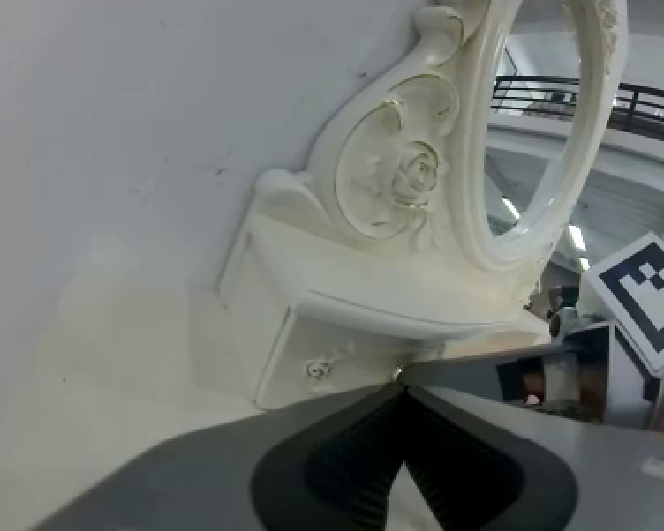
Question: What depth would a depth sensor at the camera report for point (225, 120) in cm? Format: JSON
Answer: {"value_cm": 20.7}

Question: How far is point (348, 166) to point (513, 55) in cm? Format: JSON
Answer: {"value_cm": 533.6}

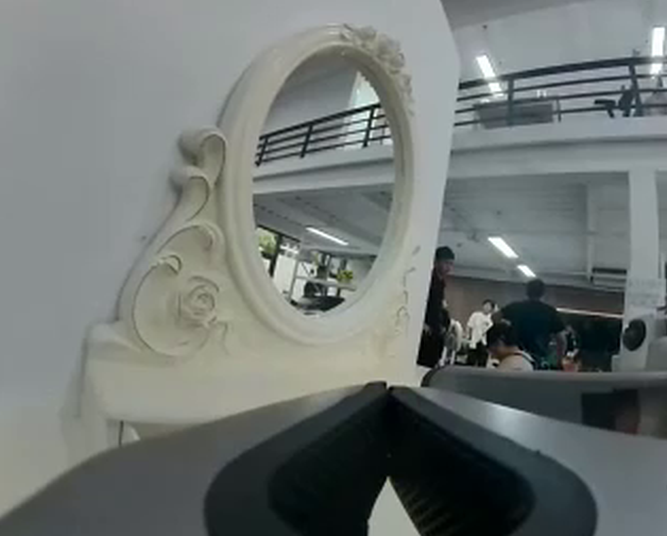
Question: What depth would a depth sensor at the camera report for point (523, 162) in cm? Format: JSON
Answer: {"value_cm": 274.2}

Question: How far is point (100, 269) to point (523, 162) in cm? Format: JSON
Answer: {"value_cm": 339.0}

